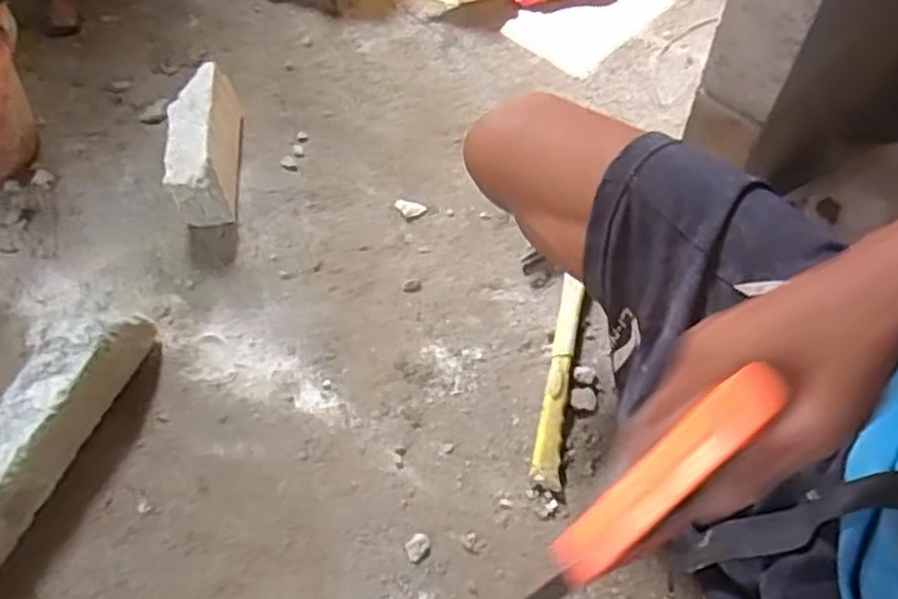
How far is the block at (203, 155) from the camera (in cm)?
87.0
